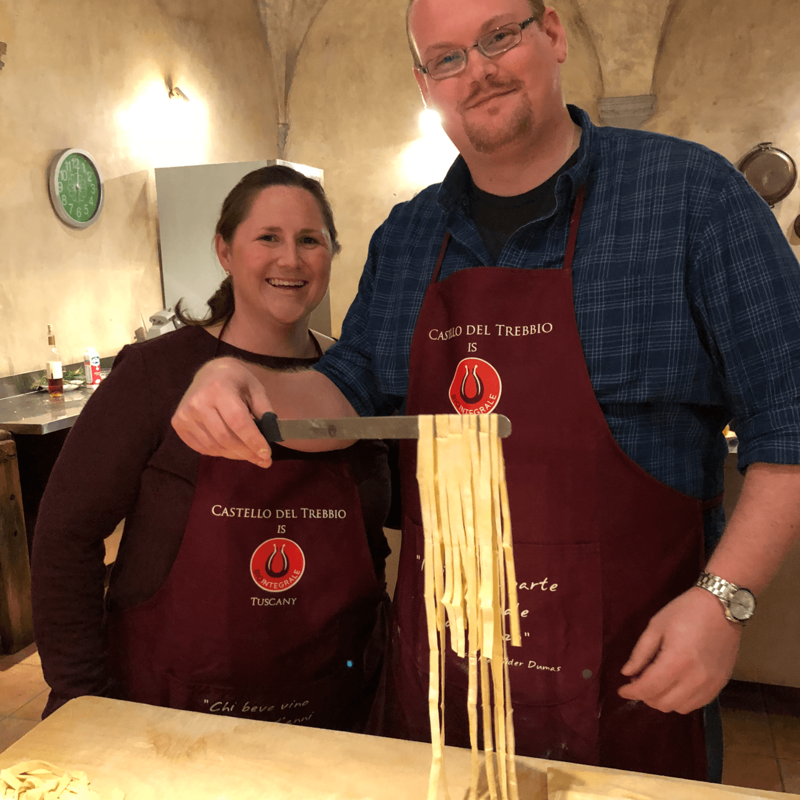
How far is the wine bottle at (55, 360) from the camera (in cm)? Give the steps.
Edge pixels: (49, 324), (56, 397)
Physical span ≈ 39.0 cm
Span in pixels = √((56 - 49)² + (397 - 324)²) = 73 px
Focal length ≈ 690 px
Distance from the camera = focal length × physical span / span in pixels = 690 × 39.0 / 73 = 368.6 cm
